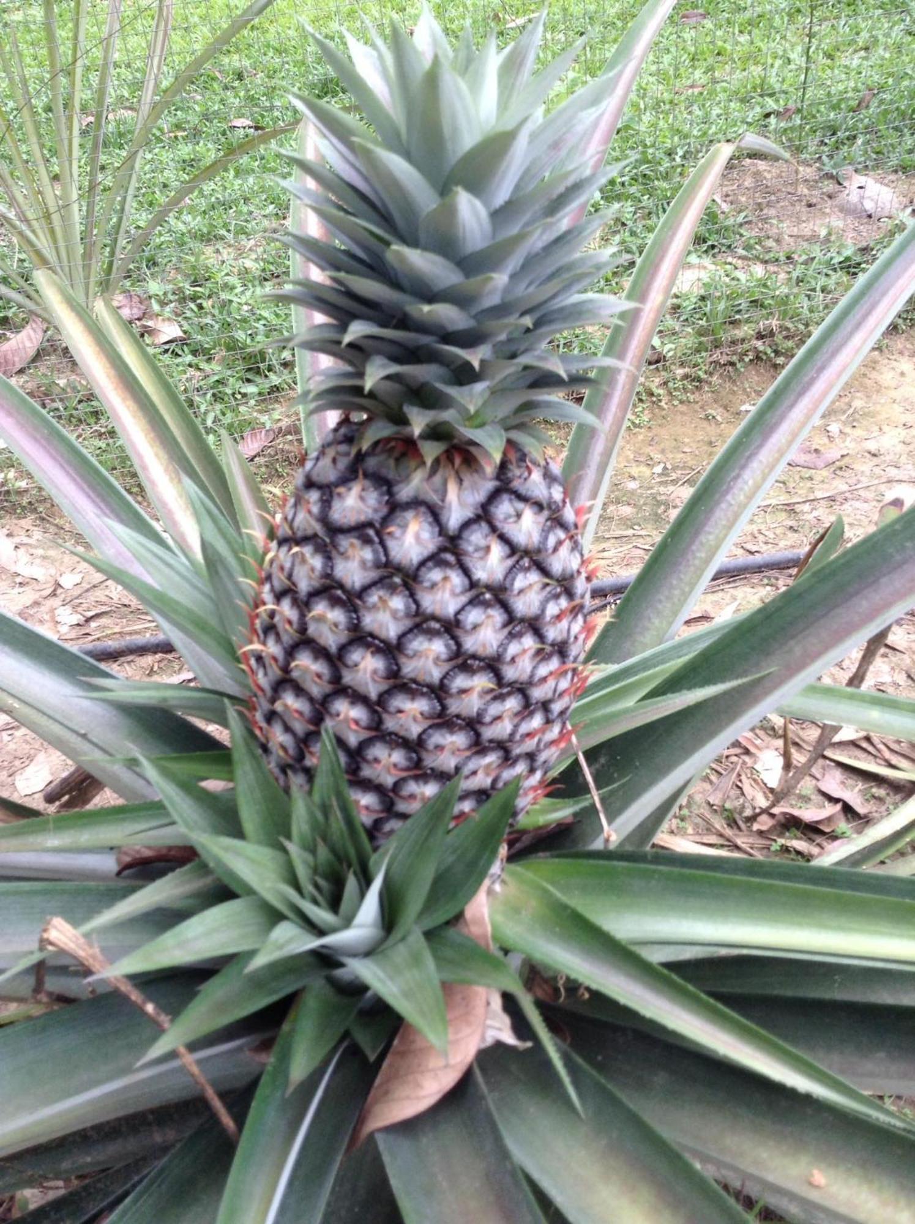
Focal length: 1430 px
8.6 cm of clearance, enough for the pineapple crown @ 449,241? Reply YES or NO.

NO.

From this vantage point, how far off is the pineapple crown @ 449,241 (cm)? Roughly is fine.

55 cm.

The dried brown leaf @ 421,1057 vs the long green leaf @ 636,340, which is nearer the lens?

The dried brown leaf.

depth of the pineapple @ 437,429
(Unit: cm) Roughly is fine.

56 cm.

